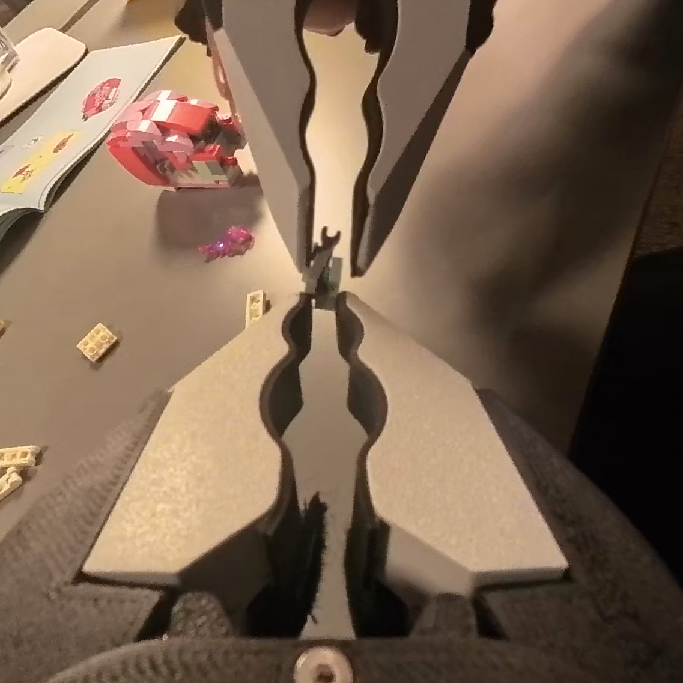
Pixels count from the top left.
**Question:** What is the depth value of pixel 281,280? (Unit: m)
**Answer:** 0.224 m

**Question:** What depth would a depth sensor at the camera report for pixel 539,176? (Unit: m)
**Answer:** 0.207 m

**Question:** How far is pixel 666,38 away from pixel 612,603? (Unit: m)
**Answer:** 0.261 m

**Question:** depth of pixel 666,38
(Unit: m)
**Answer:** 0.226 m

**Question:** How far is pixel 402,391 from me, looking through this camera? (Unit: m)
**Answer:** 0.096 m

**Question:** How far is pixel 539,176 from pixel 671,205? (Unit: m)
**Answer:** 0.932 m

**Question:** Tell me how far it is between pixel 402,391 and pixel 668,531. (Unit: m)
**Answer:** 0.183 m

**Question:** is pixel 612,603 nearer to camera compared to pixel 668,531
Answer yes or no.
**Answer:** Yes

